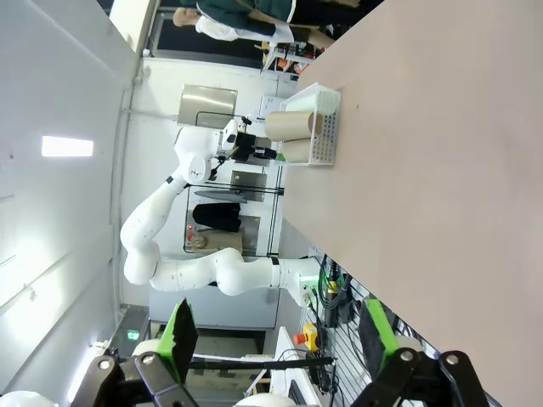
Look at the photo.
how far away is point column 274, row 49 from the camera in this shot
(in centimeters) 285.8 cm
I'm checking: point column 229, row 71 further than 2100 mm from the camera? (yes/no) yes
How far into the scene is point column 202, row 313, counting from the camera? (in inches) 162.7 in
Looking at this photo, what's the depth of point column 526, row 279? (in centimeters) 22.2 cm
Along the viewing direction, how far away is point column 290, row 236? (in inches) 161.3 in
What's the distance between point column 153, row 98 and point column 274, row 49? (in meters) 1.988 m
